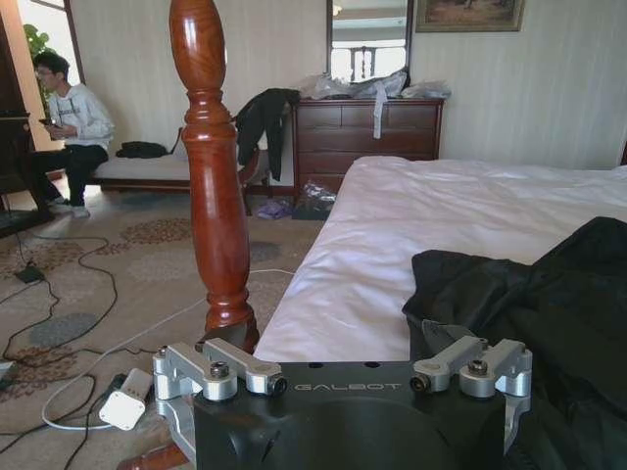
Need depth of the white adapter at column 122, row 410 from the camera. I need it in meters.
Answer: Around 1.070 meters.
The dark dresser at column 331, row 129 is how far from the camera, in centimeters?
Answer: Around 306.4 centimeters.
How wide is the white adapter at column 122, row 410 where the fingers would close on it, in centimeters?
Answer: Around 9.8 centimeters.
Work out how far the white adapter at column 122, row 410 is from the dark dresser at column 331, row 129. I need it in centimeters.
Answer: Around 250.0 centimeters.
